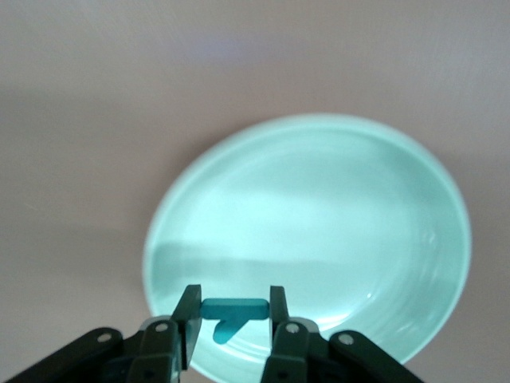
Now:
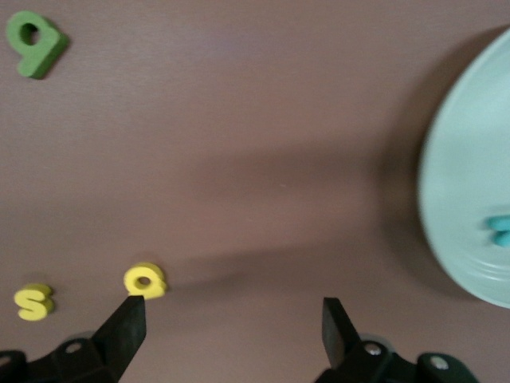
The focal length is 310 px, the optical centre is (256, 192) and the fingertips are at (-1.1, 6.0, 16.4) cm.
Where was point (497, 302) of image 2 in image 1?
[213, 377]
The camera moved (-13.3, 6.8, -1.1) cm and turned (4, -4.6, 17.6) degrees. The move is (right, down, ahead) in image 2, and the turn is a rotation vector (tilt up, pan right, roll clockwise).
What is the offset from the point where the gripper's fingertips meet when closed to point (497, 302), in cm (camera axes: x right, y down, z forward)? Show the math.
Same point in image 1: (213, 377)
Lens distortion: small
With the camera's turn undone = (213, 377) rotated by (-4, 4.6, -17.6) degrees = (300, 408)
Shift in x = 300 − 497 = -197 px
Pixels from centre = 300 − 256 = 44 px
Depth = (focal length × move right − pixels from centre × move ahead) / shift = (310 × (-13.3) − 44 × (-1.1)) / (-197) = (-4123 − (-48.4)) / (-197) = -4074.6 / (-197) = 20.7 cm
Right of the camera ≈ 16.3 cm
Down from the camera ≈ 7.5 cm
Offset = (right, down, depth) − fingertips = (16.3, 7.5, 20.7) − (-1.1, 6.0, 16.4) = (17.4, 1.5, 4.3) cm
Between the fingers? no
